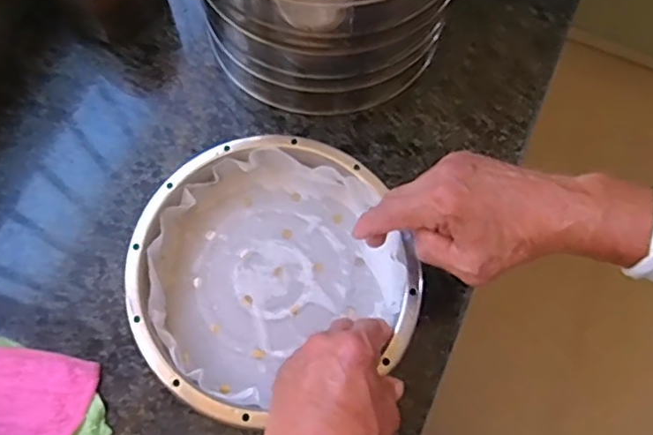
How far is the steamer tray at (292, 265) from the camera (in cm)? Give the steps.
Edge pixels: (123, 280), (424, 280)
Physical span ≈ 25.5 cm
Apparent span = 424 - 123 = 301 px
Focal length ≈ 610 px
Depth = focal length * physical span / apparent span = 610 * 25.5 / 301 = 51.7 cm
